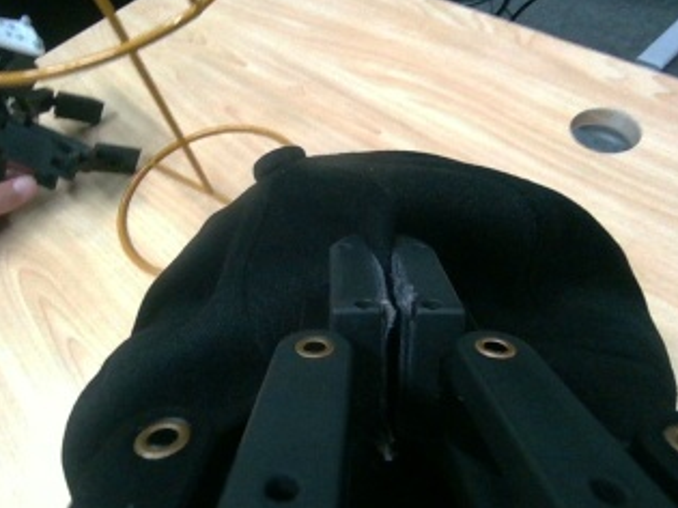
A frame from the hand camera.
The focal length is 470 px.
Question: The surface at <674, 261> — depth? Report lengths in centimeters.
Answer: Somewhere near 30.5 cm.

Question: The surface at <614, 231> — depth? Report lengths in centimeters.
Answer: Somewhere near 32.3 cm.

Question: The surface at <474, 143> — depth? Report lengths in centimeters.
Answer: Somewhere near 38.4 cm.

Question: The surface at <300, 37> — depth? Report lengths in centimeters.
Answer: Somewhere near 49.5 cm.

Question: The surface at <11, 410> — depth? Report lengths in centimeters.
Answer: Somewhere near 30.7 cm.

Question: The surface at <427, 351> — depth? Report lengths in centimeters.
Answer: Somewhere near 8.1 cm.

